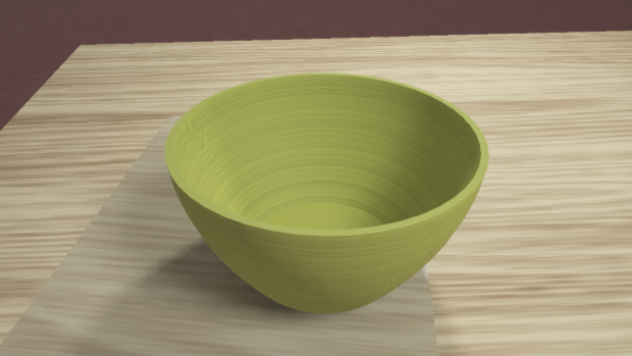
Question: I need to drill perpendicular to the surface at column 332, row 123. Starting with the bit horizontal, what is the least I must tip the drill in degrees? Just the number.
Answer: 18

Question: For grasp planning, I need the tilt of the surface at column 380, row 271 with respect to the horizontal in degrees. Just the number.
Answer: 73

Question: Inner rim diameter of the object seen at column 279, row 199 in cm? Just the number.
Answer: 19.9

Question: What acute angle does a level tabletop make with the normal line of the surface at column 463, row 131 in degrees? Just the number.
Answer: 5

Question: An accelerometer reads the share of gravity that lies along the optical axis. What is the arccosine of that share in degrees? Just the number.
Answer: 56

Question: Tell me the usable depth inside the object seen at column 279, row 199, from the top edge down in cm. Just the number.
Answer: 10.3

